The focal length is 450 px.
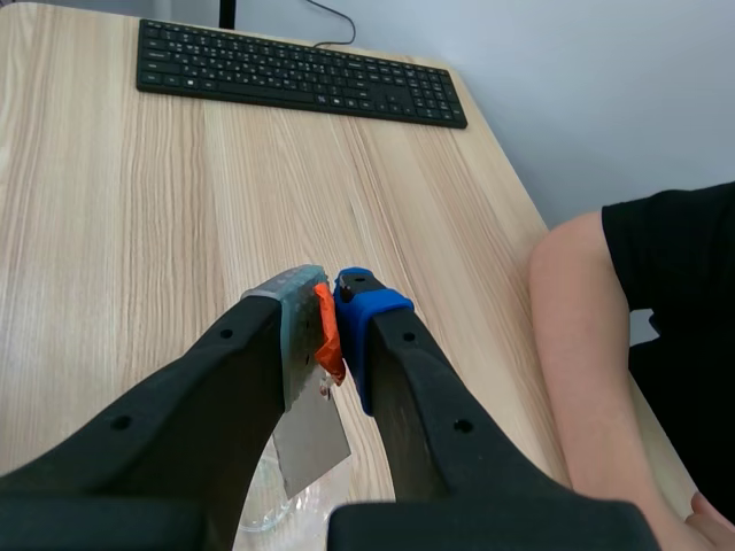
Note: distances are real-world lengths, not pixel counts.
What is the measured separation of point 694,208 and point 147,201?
1.618ft

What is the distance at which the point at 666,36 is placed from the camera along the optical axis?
1.834 feet

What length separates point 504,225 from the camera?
536 millimetres

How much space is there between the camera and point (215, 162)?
1.501ft

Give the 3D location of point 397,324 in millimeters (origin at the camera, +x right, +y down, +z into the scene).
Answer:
(5, 11, 96)

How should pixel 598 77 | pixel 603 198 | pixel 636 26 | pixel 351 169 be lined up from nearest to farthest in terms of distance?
1. pixel 351 169
2. pixel 636 26
3. pixel 598 77
4. pixel 603 198

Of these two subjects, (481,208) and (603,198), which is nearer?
(481,208)

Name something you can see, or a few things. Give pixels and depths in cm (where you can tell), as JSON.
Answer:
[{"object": "black keyboard", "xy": [300, 71], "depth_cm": 56.3}, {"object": "strip", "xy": [308, 431]}, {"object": "forearm", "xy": [586, 380], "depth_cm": 38.1}]

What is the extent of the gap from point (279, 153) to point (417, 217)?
0.167 metres

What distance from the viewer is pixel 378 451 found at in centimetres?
34.4

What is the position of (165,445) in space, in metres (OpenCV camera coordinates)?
(-0.029, 0.024, 0.063)

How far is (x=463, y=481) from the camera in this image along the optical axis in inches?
2.24

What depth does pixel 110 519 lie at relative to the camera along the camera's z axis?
0.042 meters

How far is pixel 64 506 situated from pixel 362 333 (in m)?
0.067

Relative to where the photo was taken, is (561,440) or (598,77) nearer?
(561,440)

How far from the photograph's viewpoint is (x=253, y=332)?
0.293ft

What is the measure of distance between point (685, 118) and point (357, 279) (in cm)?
68.3

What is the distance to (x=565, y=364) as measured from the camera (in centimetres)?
39.6
